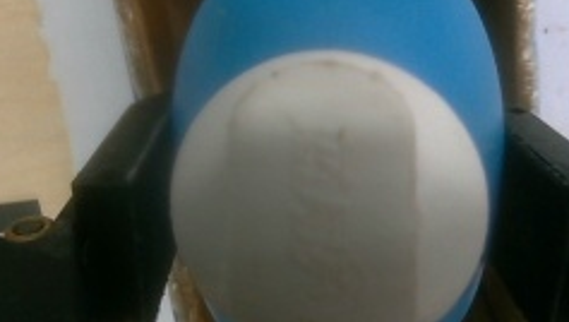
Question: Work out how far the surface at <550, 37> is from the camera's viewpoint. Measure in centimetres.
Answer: About 27.0 cm.

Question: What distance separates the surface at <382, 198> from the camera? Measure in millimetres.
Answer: About 66 mm.

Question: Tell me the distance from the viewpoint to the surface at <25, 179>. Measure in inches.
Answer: About 14.0 in.

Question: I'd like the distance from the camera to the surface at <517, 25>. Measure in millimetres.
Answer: About 124 mm.

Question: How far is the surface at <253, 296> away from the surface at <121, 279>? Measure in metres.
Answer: About 0.021 m.

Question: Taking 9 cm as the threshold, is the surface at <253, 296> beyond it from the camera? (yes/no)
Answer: No.

